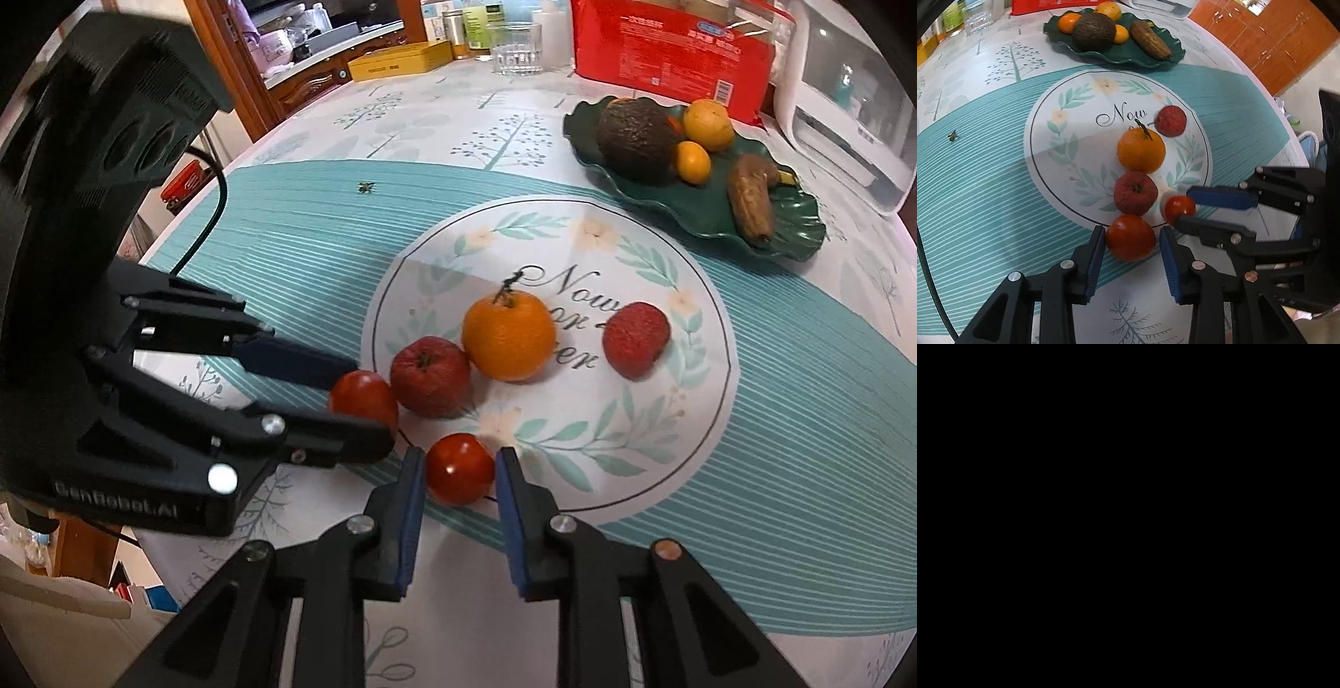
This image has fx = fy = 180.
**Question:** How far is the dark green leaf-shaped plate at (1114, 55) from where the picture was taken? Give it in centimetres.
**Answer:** 22.1cm

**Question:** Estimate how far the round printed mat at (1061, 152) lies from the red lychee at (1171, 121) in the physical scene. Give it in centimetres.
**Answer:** 10.6cm

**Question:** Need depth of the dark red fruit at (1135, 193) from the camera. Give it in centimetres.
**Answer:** 12.4cm

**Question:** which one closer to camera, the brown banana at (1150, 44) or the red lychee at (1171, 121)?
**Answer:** The red lychee

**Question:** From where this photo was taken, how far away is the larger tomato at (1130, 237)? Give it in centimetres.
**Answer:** 10.9cm

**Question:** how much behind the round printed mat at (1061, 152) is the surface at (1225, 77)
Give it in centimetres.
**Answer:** 17.6cm

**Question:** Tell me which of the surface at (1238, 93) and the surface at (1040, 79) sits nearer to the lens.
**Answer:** The surface at (1040, 79)

